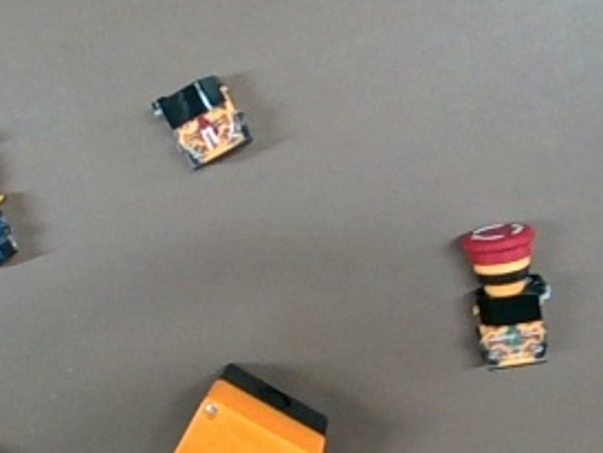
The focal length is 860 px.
1. How far is the spot at (366, 295) from me, looking through this camera, in metres? Round it.
0.49
2. What's the camera's distance to the spot at (91, 429), in metres? Round it.
0.53
3. Would you say the spot at (172, 275) sits under 0.91 m away from the camera?
Yes
4. Say the depth of the spot at (238, 350). Answer in metres. Round it.
0.51
5. What distance separates the spot at (205, 322) from the camera, in metres? Round it.
0.51
6. What's the 3D distance the spot at (172, 275) to the spot at (159, 183), in metres? Round it.
0.06
